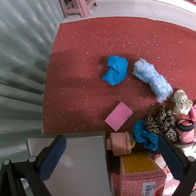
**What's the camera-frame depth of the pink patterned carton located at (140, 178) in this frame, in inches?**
5.3

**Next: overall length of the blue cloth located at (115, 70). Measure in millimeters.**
74

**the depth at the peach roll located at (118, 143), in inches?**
9.5

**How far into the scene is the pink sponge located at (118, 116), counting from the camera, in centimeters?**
27.4

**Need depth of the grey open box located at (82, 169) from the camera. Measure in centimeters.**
18.7

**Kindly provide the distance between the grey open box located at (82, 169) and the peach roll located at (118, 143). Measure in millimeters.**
101

